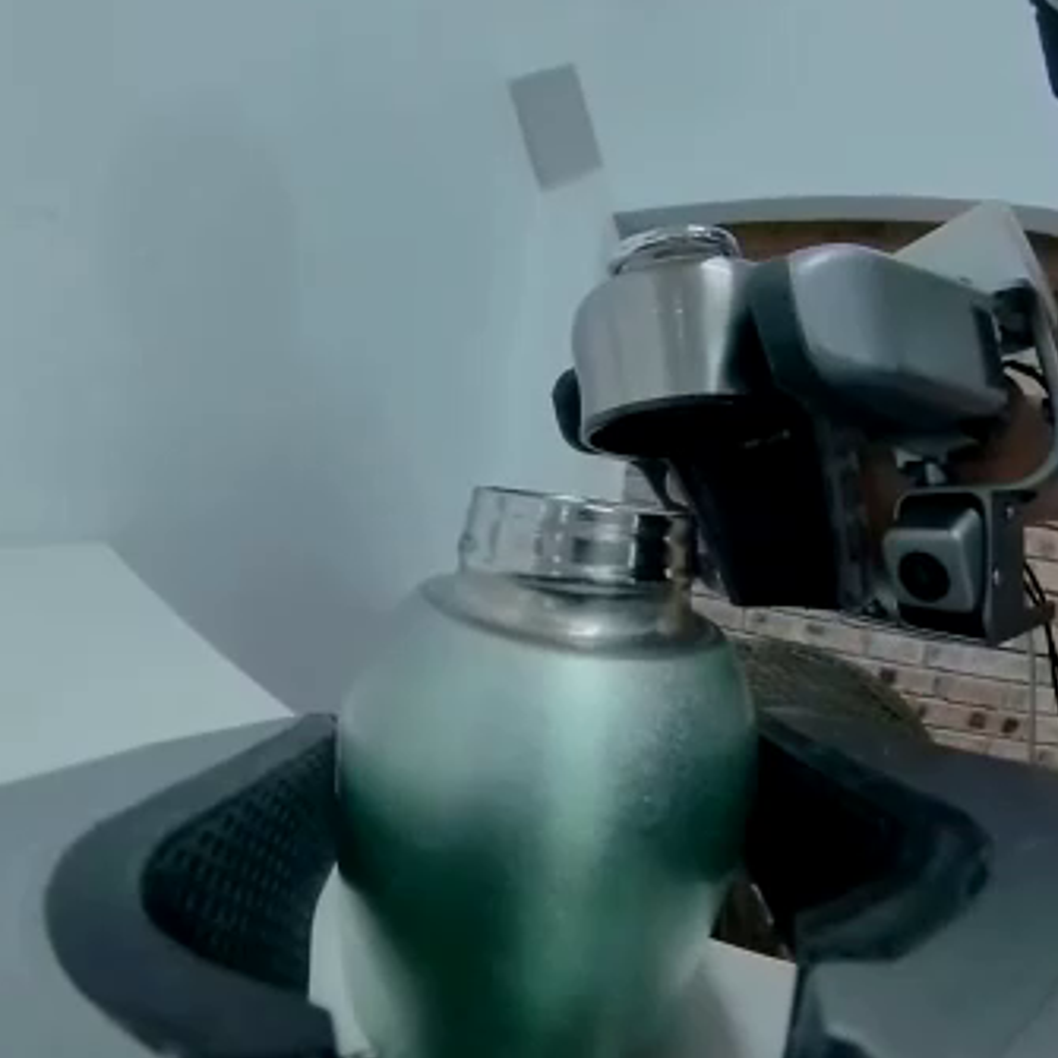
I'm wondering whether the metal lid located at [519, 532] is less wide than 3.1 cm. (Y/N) Y
